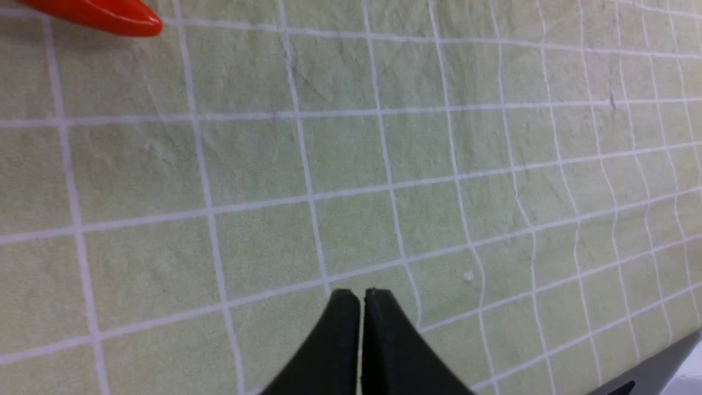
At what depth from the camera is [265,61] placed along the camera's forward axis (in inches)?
8.94

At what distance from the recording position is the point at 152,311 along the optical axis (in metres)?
0.193

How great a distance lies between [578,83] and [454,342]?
0.215 meters

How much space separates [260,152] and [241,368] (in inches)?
3.68

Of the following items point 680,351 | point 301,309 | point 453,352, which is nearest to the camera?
point 301,309

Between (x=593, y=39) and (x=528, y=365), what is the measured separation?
249 millimetres

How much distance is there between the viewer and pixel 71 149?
18.3 centimetres

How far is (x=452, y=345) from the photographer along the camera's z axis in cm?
27.2

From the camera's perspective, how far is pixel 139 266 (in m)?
0.192

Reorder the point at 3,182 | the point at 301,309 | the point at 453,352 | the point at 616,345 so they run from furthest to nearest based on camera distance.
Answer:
the point at 616,345, the point at 453,352, the point at 301,309, the point at 3,182

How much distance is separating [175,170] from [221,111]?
3.3 cm

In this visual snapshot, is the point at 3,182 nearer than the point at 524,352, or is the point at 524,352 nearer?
the point at 3,182

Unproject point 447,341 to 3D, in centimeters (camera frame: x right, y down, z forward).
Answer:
(5.1, 7.5, 27.0)

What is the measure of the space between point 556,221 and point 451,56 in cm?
13.2

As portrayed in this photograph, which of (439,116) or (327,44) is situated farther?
(439,116)

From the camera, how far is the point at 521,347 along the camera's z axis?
0.302 m

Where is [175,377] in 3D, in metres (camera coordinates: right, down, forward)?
(-0.070, 0.068, 0.195)

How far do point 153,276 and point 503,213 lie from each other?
0.668 feet

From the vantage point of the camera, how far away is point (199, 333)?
201 mm

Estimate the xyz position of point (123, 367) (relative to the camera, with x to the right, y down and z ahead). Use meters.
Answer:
(-0.086, 0.061, 0.186)

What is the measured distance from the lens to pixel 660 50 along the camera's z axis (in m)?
0.439

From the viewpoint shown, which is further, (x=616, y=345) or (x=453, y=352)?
(x=616, y=345)

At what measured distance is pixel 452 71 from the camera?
0.956 feet
